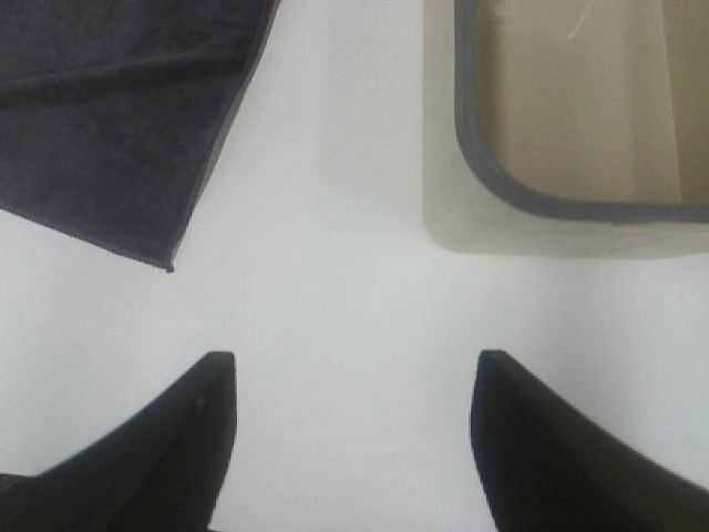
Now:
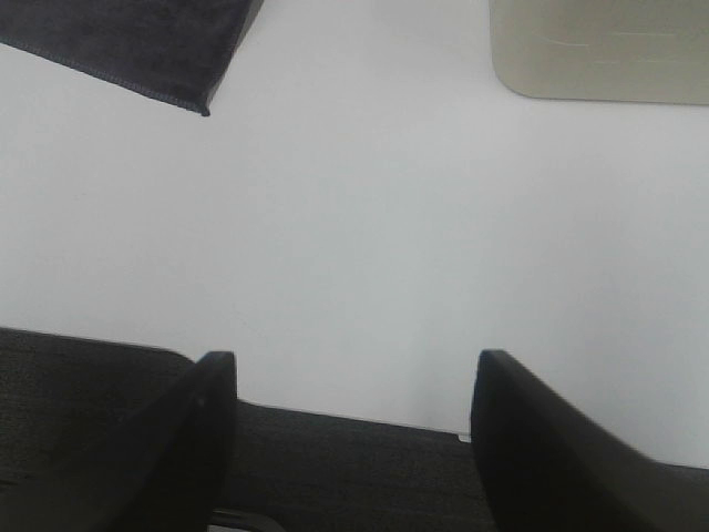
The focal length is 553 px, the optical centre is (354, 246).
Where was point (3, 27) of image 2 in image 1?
out of view
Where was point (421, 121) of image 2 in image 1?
[359, 273]
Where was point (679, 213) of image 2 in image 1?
[568, 355]
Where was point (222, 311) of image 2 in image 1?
hidden
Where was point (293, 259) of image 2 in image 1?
[251, 408]
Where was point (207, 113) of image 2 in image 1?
[172, 269]
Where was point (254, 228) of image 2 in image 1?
hidden
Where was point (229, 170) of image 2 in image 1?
[194, 325]
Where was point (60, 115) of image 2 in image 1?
[39, 276]
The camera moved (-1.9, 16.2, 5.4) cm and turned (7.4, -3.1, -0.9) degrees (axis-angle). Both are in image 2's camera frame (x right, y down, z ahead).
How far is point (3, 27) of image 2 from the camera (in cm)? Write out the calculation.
Same point in image 1: out of view, so can't triangulate
Estimated depth ≈ 40.1 cm
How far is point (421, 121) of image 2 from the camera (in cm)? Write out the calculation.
Same point in image 1: (359, 273)
Lens distortion: small
Without the rotation = (359, 273) rotated by (-7.4, 3.1, 0.9) degrees = (388, 346)
Disparity in y = 346 - 121 = 225 px
Pixels from centre = 346 - 246 = 100 px
Depth = (focal length × move down - pixels from centre × move ahead) / disparity = (553 × 16.2 - 100 × 5.4) / 225 = (8958.6 - 540) / 225 = 8418.6 / 225 = 37.4 cm
